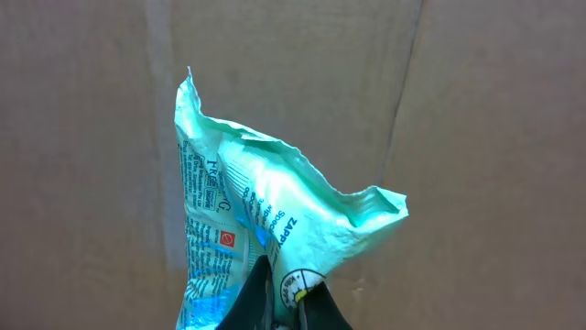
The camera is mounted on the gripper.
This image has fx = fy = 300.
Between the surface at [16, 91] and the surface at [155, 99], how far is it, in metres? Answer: 0.089 metres
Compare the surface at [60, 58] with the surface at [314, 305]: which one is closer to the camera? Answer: the surface at [314, 305]
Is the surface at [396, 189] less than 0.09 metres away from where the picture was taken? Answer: no
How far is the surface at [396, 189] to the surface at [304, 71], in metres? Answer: 0.092 metres
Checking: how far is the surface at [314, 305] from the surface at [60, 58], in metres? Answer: 0.195 metres
